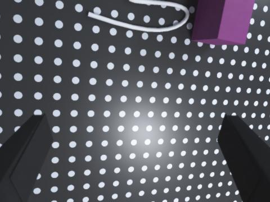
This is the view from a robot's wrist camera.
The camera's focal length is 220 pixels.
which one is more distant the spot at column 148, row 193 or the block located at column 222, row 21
I'd go with the spot at column 148, row 193.
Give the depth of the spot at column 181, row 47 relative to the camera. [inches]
About 13.1in.
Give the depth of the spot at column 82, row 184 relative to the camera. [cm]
Looks like 33.3cm.
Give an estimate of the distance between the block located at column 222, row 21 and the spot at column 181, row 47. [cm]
Best guess: 7.3cm.
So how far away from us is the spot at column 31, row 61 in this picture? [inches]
The depth is 10.8in.
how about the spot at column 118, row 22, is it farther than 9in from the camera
Yes.
